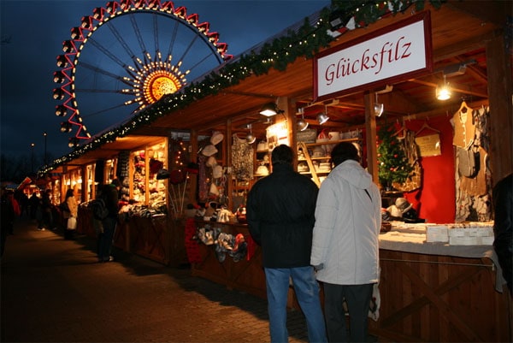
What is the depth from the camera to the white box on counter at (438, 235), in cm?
408.8
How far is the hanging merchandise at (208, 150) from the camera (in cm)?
957.8
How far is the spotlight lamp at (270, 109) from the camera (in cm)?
657.4
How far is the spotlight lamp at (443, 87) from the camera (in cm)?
618.4
